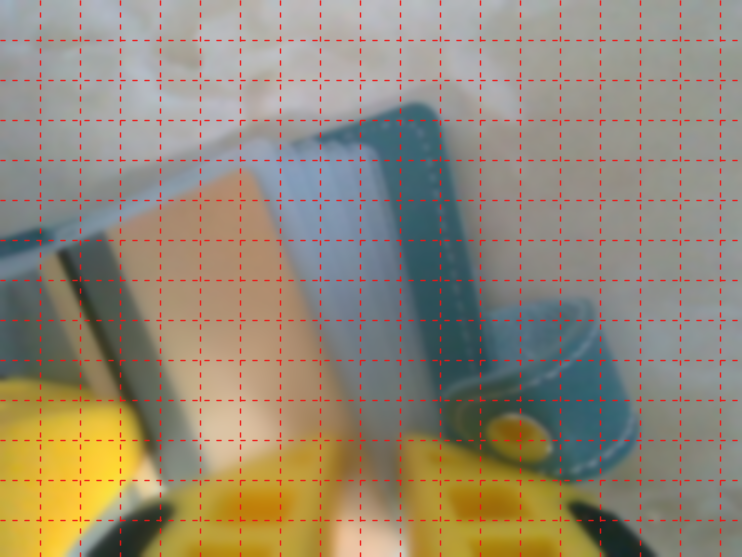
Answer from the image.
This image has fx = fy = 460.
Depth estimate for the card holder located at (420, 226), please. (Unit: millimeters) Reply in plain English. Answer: 85 millimeters.
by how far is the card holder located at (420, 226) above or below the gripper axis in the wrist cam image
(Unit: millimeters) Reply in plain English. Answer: Move 45 millimeters up.
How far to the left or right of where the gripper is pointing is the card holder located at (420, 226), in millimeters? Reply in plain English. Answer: About 9 millimeters right, I think.
